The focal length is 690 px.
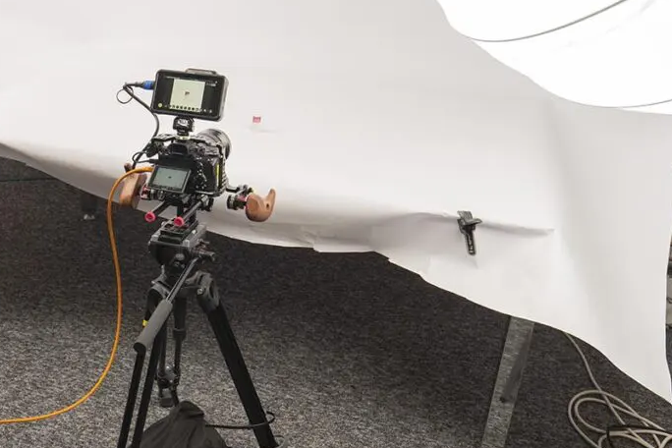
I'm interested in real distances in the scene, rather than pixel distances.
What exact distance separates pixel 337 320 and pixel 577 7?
78.2 inches

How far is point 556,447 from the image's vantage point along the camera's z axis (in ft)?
6.55

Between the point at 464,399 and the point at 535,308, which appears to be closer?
the point at 535,308

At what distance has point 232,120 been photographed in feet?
6.59

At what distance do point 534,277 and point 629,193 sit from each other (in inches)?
18.5

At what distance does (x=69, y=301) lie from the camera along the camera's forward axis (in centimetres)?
221

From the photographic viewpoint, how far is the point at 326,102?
221 centimetres

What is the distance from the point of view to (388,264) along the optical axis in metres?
2.62

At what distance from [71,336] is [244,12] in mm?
1290

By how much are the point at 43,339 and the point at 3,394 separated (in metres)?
0.24

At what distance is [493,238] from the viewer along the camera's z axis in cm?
167

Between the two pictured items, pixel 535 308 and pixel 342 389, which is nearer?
pixel 535 308

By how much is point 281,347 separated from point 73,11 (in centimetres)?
145

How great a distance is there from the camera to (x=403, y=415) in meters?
2.02

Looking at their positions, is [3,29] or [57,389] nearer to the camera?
[57,389]

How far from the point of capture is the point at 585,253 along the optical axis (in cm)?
173

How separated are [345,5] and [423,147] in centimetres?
77

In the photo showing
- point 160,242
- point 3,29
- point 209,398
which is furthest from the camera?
point 3,29

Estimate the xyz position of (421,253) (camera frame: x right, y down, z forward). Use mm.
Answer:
(183, 62, 1726)

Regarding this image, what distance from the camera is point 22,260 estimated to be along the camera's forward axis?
2354mm

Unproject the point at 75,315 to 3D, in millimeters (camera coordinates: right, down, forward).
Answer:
(-843, 302, 2156)

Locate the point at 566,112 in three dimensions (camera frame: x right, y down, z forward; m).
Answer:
(0.66, -0.35, 2.25)

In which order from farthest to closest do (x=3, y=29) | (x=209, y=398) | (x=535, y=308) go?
(x=3, y=29) → (x=209, y=398) → (x=535, y=308)
